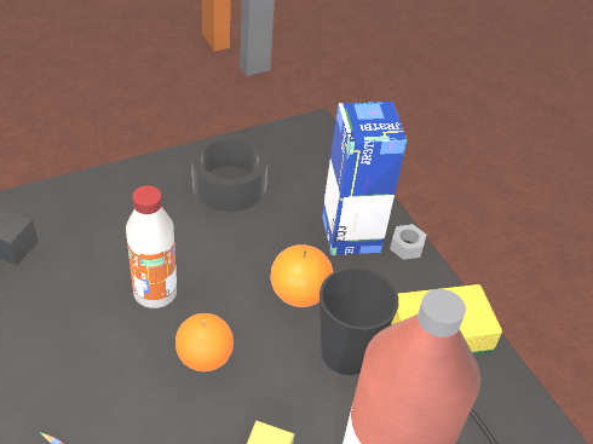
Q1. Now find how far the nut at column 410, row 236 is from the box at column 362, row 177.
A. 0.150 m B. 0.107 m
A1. A. 0.150 m

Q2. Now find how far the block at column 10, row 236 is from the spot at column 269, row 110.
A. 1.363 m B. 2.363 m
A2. A. 1.363 m

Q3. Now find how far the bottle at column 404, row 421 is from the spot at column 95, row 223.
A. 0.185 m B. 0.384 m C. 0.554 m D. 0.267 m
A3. C. 0.554 m

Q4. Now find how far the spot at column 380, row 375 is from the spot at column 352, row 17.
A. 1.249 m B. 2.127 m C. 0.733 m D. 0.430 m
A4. B. 2.127 m

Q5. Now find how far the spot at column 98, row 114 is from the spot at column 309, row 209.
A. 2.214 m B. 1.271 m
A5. B. 1.271 m

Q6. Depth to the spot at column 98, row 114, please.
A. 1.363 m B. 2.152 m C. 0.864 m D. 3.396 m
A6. B. 2.152 m

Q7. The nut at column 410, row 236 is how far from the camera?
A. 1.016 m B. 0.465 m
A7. A. 1.016 m

